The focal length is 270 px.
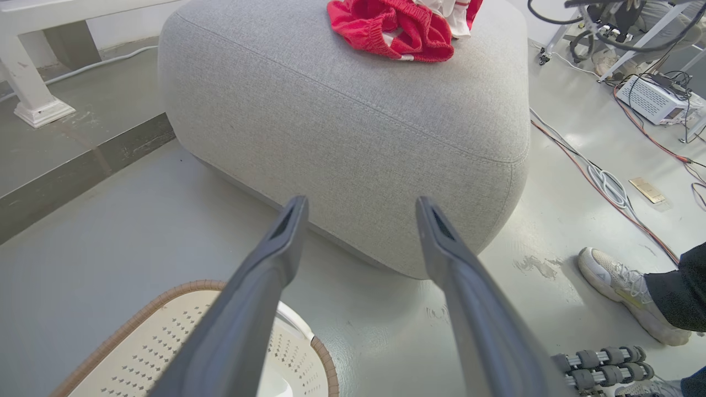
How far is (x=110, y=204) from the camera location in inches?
18.20

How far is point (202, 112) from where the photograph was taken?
36.5 centimetres

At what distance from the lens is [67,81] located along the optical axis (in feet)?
1.75

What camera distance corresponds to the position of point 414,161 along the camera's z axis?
0.942 ft

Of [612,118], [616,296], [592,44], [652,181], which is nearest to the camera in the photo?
[616,296]

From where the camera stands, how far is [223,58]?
317 millimetres

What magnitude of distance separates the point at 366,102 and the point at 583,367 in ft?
1.29

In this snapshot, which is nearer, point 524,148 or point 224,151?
point 524,148

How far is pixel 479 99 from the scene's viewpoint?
0.31 meters

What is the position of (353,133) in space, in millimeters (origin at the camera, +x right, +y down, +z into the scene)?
(0, -62, 294)

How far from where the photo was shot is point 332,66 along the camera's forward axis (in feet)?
0.99

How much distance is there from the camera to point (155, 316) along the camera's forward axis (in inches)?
10.76

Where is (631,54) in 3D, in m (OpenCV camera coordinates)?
(2.018, -0.992, 1.845)

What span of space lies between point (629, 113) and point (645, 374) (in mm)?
2052

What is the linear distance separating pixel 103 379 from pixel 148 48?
30.01 inches

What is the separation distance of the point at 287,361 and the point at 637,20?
9.319ft

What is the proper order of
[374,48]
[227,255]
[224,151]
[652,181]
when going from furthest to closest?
[652,181] → [227,255] → [224,151] → [374,48]

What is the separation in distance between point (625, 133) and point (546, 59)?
697 mm

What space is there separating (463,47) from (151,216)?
1.905 ft

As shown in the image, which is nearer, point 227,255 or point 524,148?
point 524,148

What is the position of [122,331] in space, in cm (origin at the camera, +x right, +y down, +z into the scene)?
(-22.1, 13.5, 24.6)

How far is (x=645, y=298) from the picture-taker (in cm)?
54.7
